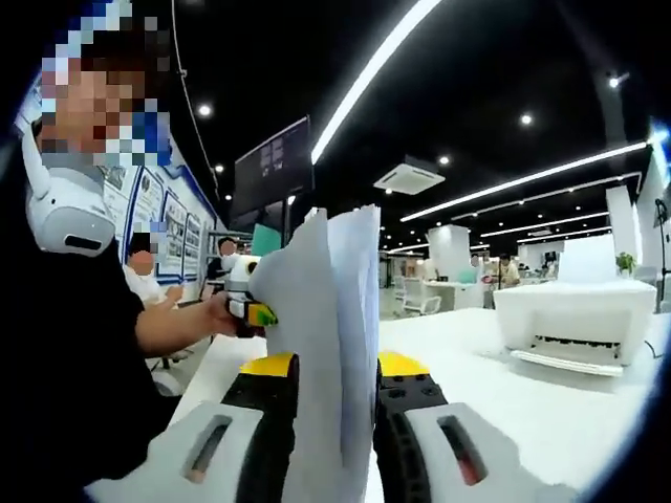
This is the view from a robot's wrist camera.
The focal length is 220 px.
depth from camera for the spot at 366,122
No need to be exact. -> 252 centimetres
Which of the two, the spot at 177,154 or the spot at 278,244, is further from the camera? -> the spot at 177,154
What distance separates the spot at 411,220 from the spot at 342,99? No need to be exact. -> 412 centimetres
